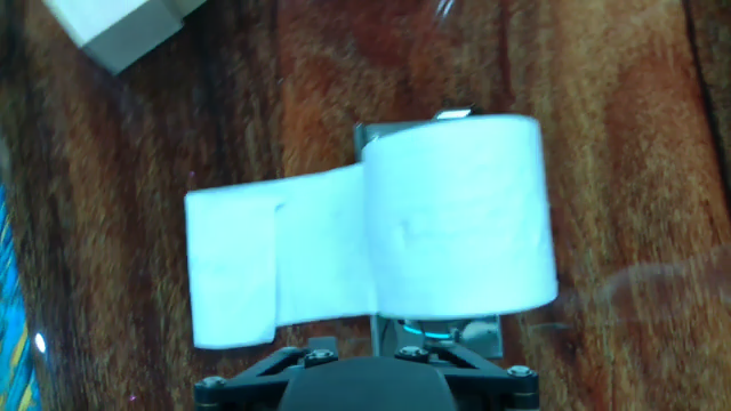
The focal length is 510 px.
Input: What depth would a depth sensor at the camera report for the point at (x=470, y=273)? Give it in cm. Return JSON.
Output: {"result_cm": 28}
Input: Please report the distance between the lens and the point at (x=578, y=24). Give it in cm. Return JSON.
Output: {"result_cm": 42}
Input: Next: the point at (x=599, y=158) or the point at (x=369, y=198), which is closer to the camera? Return JSON.
Output: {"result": "point at (x=369, y=198)"}
Input: Which is the far one, the point at (x=555, y=136) or the point at (x=474, y=175)? Return JSON.
Output: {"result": "point at (x=555, y=136)"}
Input: the depth at the point at (x=114, y=135)? Give it in cm. Return JSON.
Output: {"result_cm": 38}
Input: Please determine how far apart the point at (x=369, y=198) and the point at (x=555, y=136) are. Give it in cm. Return JSON.
Output: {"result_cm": 18}
Input: what's the real distance the point at (x=578, y=24) to the point at (x=474, y=175)
Give it in cm. Return JSON.
Output: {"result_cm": 22}
